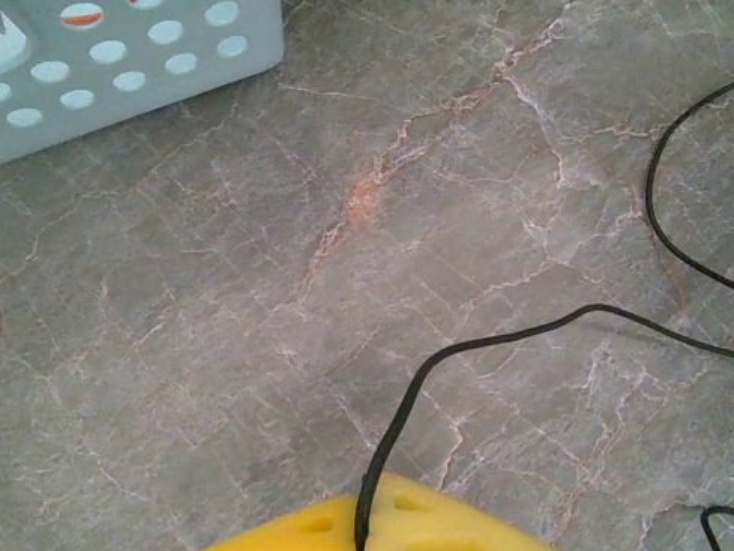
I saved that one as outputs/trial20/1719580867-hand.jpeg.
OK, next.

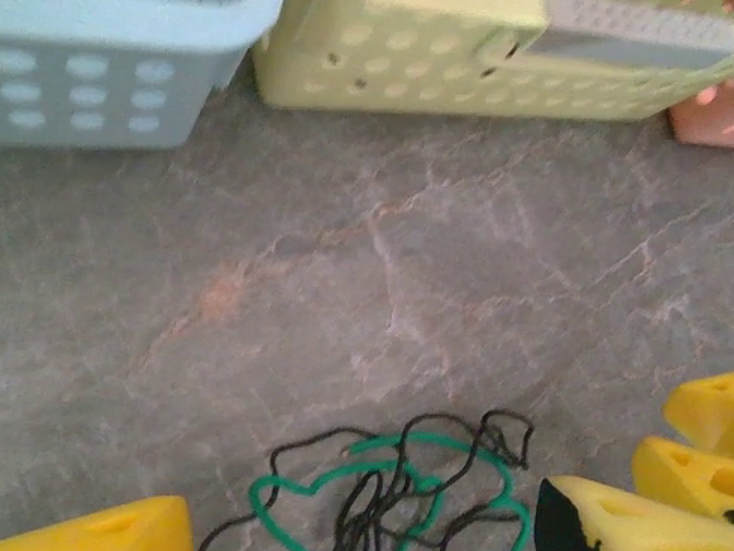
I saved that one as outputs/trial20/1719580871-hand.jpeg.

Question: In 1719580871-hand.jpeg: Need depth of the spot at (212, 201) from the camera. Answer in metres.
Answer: About 0.194 metres.

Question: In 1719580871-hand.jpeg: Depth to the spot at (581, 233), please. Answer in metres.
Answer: About 0.260 metres.

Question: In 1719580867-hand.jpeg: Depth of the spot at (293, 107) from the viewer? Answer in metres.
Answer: About 0.184 metres.

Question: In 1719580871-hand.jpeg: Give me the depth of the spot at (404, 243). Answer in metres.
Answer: About 0.221 metres.

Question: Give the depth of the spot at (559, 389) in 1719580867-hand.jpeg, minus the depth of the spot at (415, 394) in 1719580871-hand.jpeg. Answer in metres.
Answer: -0.038 metres.

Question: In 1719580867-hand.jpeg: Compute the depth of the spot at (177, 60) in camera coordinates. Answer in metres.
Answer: About 0.157 metres.

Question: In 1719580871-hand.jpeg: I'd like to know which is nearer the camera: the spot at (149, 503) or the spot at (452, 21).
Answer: The spot at (149, 503).

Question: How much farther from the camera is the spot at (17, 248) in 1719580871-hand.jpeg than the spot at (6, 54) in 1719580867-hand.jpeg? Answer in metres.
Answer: 0.041 metres.

